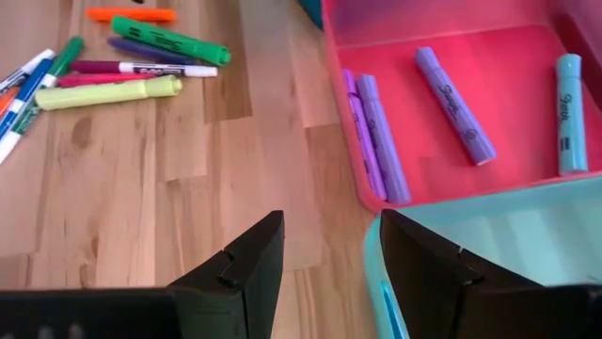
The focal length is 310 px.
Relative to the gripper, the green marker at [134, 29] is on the left.
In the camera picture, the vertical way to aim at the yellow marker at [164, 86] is up.
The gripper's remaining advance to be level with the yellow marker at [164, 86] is 185 mm.
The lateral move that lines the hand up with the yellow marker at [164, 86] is 139 mm left.
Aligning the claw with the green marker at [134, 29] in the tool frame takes 178 mm left and 79 mm up.
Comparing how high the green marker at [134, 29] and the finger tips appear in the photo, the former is higher.
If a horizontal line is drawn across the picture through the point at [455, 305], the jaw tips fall above it.
